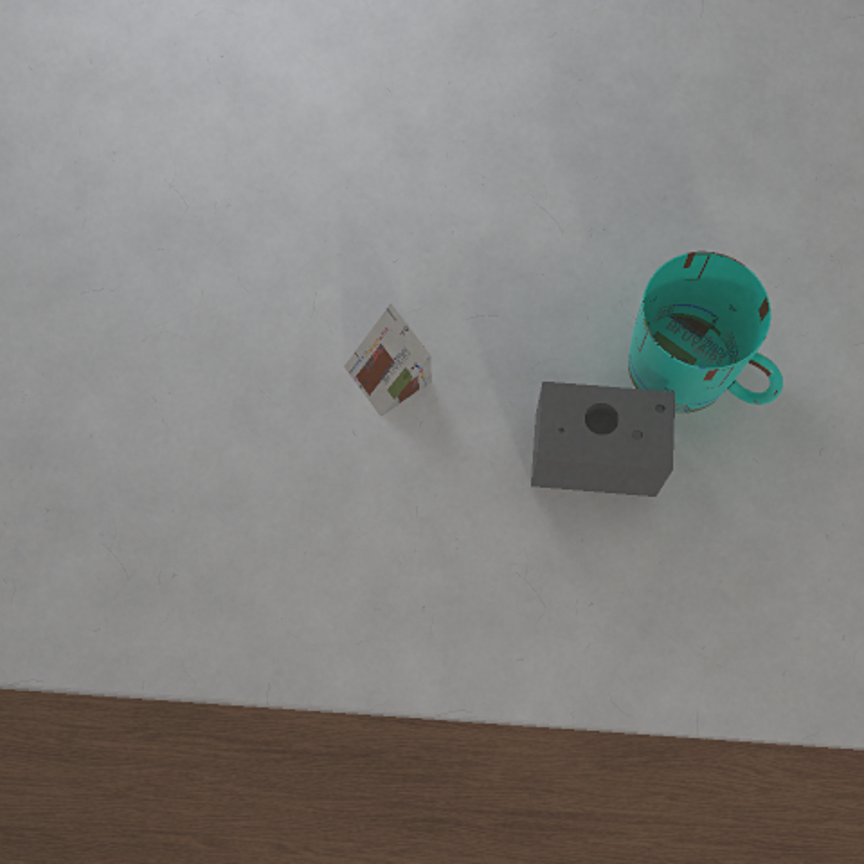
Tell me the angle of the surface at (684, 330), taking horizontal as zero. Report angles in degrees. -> About 0°
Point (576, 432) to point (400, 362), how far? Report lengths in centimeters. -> About 15.3 cm
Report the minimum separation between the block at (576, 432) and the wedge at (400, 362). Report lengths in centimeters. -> About 8.8 cm
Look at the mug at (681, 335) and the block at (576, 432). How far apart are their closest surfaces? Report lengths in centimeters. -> About 0.9 cm
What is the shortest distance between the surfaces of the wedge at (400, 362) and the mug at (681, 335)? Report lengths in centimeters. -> About 15.6 cm
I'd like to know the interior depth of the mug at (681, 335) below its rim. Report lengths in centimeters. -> About 10.6 cm
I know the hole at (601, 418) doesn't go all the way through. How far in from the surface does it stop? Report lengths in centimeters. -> About 2.0 cm
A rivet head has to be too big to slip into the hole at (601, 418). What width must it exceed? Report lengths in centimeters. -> About 2.5 cm
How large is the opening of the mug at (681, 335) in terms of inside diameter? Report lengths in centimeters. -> About 9.1 cm
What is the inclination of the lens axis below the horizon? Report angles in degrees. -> About 72°
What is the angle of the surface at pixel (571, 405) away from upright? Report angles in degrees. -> About 90°
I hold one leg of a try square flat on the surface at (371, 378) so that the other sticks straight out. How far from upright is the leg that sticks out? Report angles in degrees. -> About 50°
